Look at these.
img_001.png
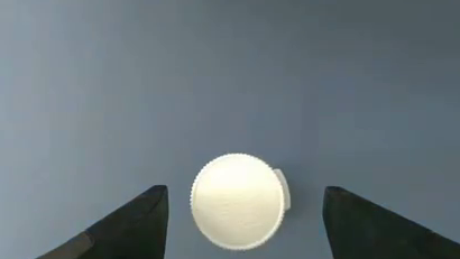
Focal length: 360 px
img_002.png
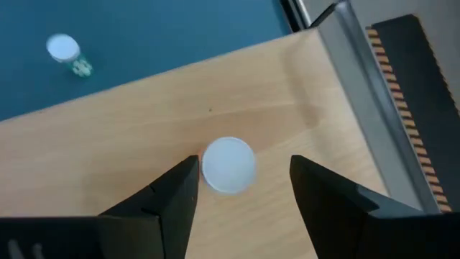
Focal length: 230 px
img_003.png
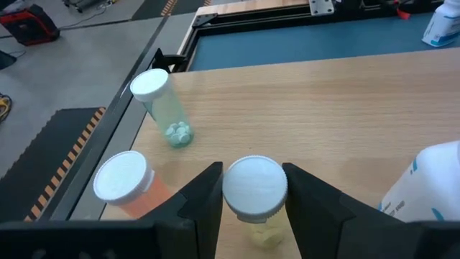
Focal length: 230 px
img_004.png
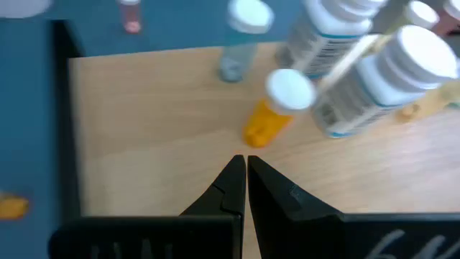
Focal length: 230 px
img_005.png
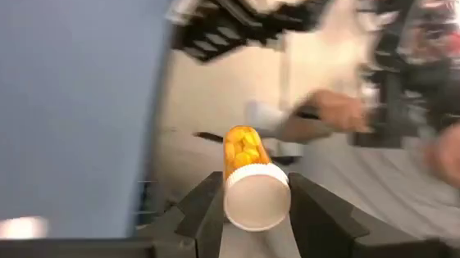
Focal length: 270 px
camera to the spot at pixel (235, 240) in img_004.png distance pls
3.4 cm.
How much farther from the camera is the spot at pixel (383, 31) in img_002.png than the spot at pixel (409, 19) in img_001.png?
141.8 cm.
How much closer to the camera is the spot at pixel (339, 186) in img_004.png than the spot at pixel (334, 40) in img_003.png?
31.0 cm.
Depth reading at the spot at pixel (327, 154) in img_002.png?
19.7 cm.
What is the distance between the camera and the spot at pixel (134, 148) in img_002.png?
15.9 cm.
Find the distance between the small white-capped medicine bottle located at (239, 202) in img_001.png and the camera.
9.1 cm.
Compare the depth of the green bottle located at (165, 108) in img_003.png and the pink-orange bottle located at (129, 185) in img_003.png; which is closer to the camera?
The pink-orange bottle.
